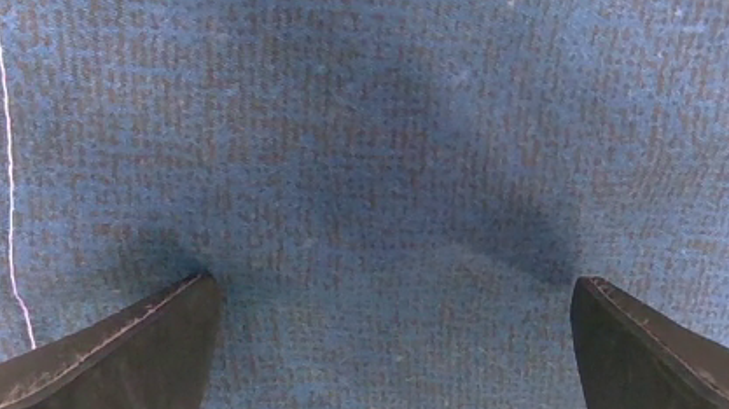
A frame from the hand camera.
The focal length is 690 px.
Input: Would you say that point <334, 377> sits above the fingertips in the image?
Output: No.
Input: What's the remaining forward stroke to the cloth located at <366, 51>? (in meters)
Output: Approx. 0.023 meters.
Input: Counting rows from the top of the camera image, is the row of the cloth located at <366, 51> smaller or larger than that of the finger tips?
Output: Smaller.
